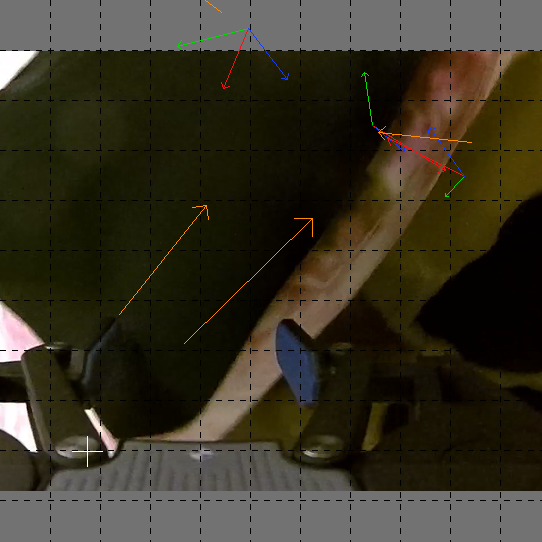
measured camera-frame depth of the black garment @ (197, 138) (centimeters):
22.3
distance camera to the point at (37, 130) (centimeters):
22.0
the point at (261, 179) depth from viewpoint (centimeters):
21.8
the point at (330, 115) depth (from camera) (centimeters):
22.9
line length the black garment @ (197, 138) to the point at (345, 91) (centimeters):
9.4
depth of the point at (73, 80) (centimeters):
22.7
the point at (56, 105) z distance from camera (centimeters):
22.4
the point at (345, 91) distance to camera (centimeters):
23.2
